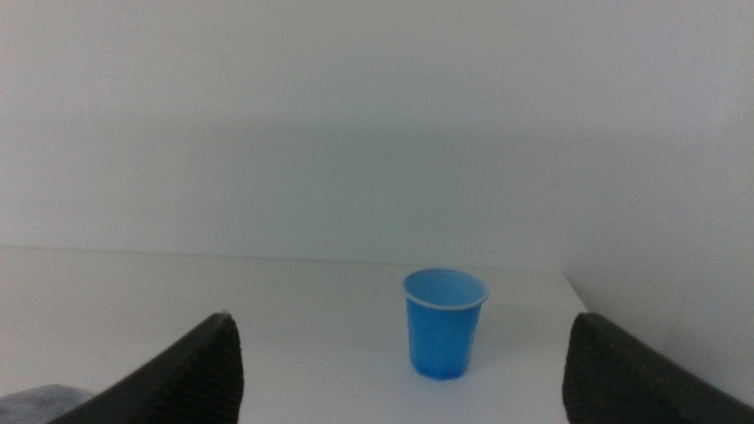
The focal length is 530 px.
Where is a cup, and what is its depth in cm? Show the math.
Pixel: (445, 293)
Opposite edges: (420, 373), (452, 269)
Size in the image = √((452 − 420)² + (373 − 269)²) = 109 px
Physical size ≈ 9.2 cm
Distance = focal length × physical size ÷ size in the image = 530 × 9.2 ÷ 109 = 44.7 cm
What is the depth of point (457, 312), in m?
0.41
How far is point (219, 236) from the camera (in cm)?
66.5
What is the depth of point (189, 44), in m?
0.59
